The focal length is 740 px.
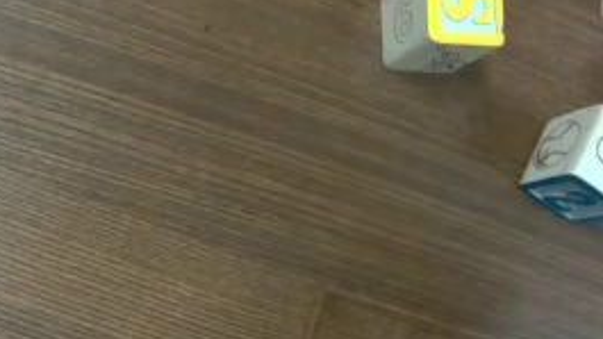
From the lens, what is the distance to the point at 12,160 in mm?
237

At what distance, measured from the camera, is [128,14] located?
10.41 inches

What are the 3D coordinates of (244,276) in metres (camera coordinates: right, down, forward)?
(-0.020, 0.038, 0.262)

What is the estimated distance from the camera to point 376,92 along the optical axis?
0.298 m

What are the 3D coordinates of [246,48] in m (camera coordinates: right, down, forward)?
(-0.021, -0.044, 0.280)

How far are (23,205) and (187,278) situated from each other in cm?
6.2

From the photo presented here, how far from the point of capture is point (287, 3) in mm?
291

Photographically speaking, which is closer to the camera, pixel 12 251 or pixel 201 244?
pixel 12 251

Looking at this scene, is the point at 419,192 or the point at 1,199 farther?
the point at 419,192

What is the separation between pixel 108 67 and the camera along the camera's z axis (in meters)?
0.257

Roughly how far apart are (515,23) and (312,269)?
134mm

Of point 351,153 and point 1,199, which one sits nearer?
point 1,199

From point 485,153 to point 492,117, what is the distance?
15 mm

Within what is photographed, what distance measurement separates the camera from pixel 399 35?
0.294 m

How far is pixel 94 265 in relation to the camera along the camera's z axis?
0.241 metres

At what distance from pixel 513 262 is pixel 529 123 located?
0.185 feet

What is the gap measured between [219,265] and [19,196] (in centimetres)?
7.3

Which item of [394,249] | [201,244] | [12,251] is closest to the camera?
[12,251]

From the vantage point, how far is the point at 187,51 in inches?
10.65

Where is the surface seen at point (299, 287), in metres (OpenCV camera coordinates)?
(-0.001, 0.043, 0.270)

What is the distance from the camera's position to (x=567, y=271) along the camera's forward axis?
316 mm

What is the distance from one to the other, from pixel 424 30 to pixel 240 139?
0.073m

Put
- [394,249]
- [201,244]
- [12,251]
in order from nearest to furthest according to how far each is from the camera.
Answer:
1. [12,251]
2. [201,244]
3. [394,249]
